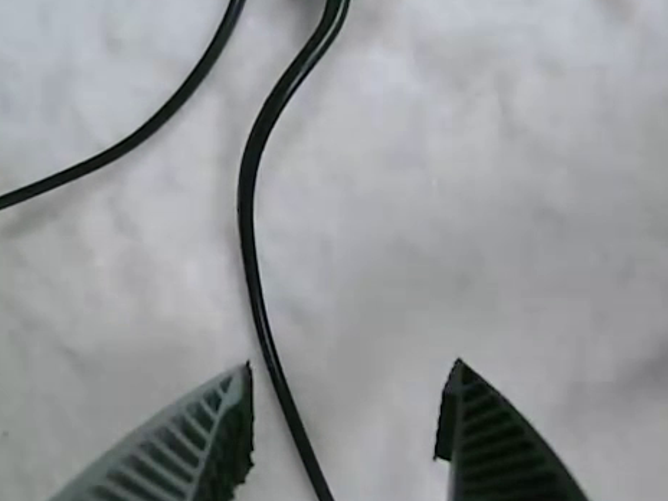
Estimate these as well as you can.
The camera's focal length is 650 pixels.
the camera and the spot at [377, 313] more than 0.1 meters apart?
=> yes
Out of the spot at [495, 150] and the spot at [172, 455], which is closer in?
=> the spot at [172, 455]
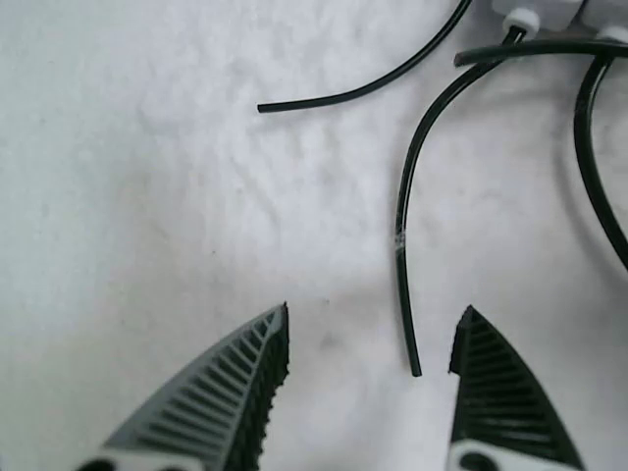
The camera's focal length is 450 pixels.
the camera and the spot at [449, 36] more than 0.2 meters apart?
=> no
Out of the spot at [537, 366] and the spot at [109, 67], which is closer in?
=> the spot at [537, 366]
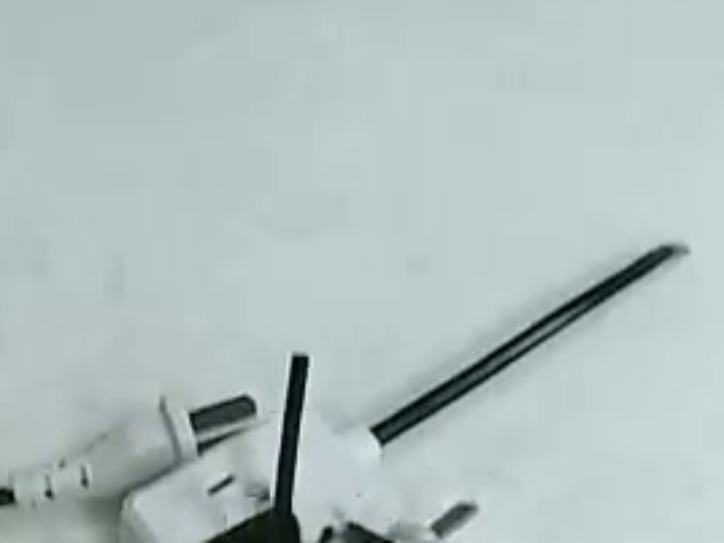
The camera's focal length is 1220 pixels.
the camera and the spot at [182, 425] more than 0.3 meters apart?
=> no
Out of the spot at [398, 484] and the spot at [487, 290], which is closer in?
=> the spot at [398, 484]
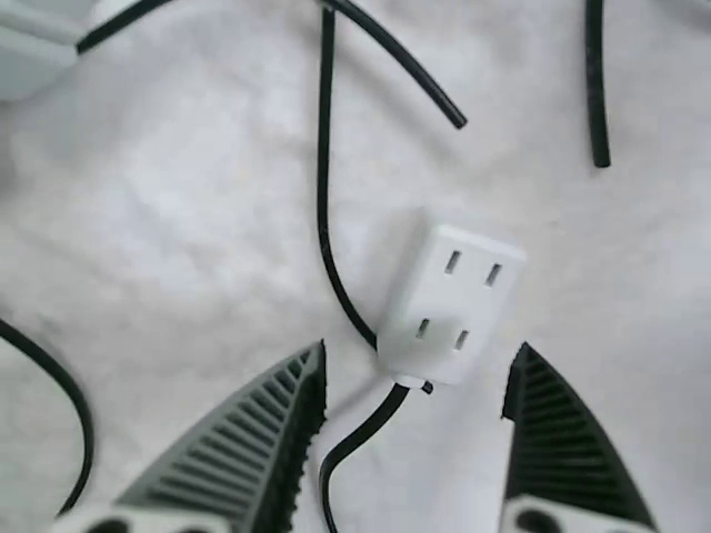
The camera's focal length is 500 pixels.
the camera and the spot at [541, 151] more than 0.2 meters apart?
=> no
